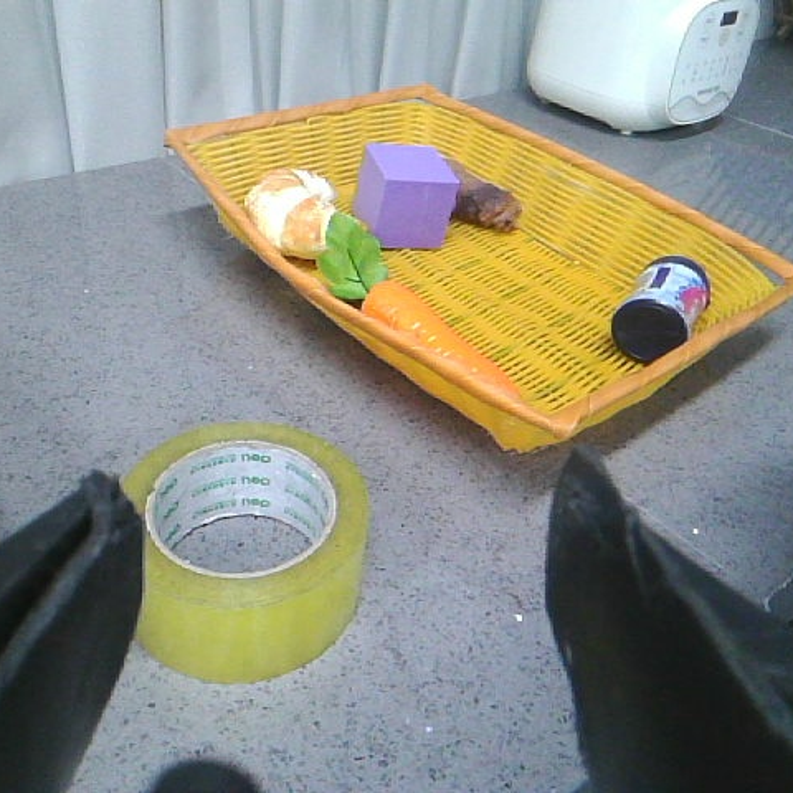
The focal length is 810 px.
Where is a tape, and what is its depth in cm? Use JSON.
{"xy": [250, 626], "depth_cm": 31.9}
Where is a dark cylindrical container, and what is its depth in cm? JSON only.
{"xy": [653, 321], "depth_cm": 51.4}
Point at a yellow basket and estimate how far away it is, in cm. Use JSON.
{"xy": [532, 293], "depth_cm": 60.6}
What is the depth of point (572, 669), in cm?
10.2
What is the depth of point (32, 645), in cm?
7.8
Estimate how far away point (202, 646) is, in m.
0.326
